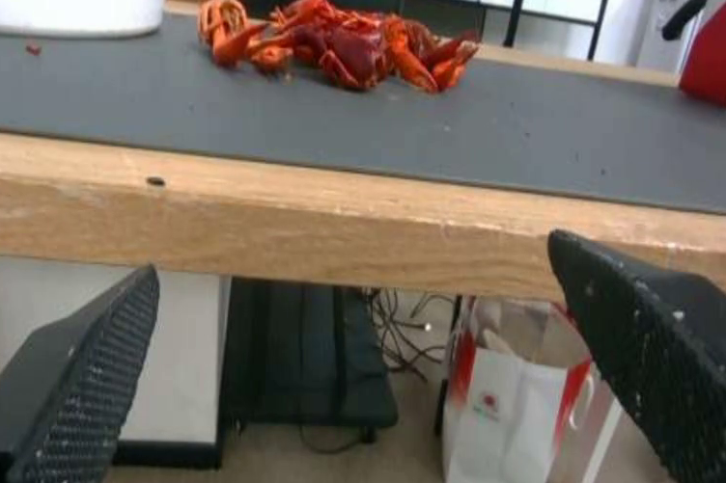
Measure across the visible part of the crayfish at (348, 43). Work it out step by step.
Actual size ≈ 20.8 cm
Endpoints: (200, 17), (466, 65)
Size in the image = √((466 - 200)² + (65 - 17)²) = 270 px
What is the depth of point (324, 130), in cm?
21.9
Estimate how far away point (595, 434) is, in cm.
100.4
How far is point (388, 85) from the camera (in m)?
0.334
